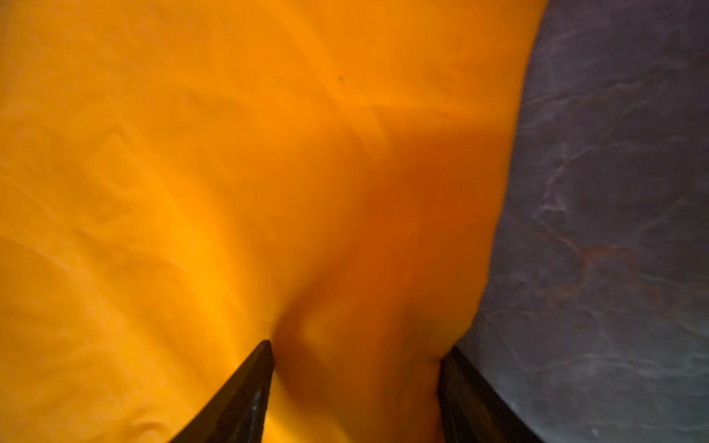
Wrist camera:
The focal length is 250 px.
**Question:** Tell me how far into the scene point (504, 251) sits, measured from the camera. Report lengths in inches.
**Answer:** about 3.6 in

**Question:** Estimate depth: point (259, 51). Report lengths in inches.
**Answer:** about 3.5 in

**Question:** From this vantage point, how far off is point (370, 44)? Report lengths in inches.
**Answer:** about 3.2 in

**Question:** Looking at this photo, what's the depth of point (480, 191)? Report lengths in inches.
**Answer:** about 3.6 in

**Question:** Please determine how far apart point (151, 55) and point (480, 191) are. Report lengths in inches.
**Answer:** about 5.3 in

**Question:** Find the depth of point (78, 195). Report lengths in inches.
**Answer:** about 4.4 in

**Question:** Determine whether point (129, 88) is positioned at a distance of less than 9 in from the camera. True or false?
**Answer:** true

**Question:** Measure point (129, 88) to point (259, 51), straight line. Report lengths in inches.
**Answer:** about 2.4 in

